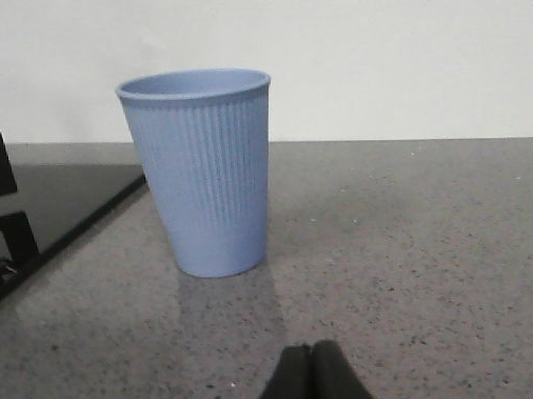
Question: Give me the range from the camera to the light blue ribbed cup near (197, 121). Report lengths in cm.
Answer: About 25.2 cm

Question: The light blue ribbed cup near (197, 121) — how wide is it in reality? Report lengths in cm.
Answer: About 6.6 cm

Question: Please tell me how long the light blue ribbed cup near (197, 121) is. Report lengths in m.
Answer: About 0.123 m

